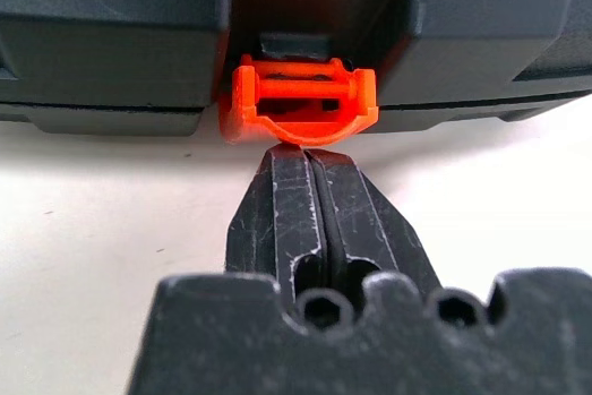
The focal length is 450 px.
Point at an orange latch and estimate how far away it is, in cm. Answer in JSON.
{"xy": [301, 103], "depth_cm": 8.6}
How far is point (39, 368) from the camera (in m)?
0.088
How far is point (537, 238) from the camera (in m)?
0.124
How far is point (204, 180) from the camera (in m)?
0.108
